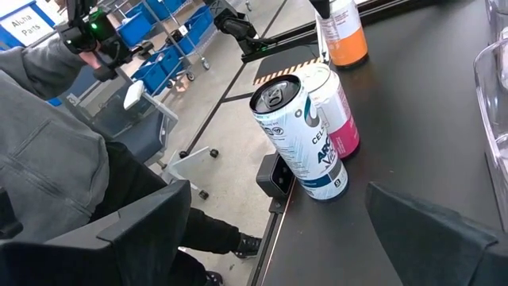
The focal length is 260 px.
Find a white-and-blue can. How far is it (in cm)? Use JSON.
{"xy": [284, 111], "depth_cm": 23.1}
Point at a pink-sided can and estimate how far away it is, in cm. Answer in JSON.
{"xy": [320, 79], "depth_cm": 28.4}
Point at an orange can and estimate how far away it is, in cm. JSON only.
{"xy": [341, 27], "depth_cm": 43.2}
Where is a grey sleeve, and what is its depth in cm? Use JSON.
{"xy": [43, 67], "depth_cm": 51.7}
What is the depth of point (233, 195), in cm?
159.9
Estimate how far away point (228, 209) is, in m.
1.540
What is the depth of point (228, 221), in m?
1.477
